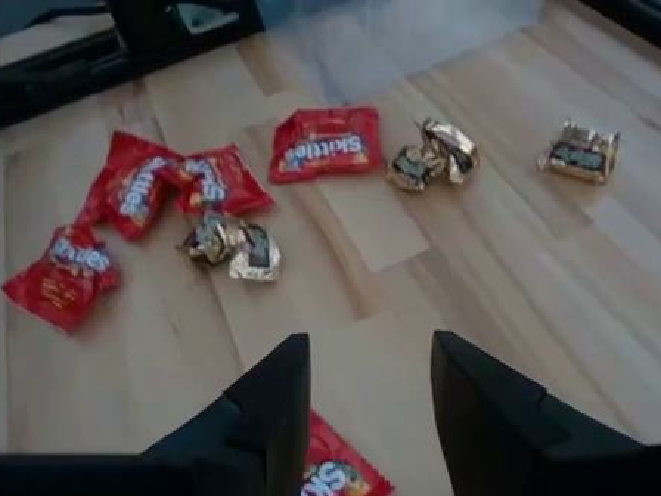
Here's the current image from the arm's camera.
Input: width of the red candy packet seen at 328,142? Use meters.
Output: I'd put it at 0.081 m.
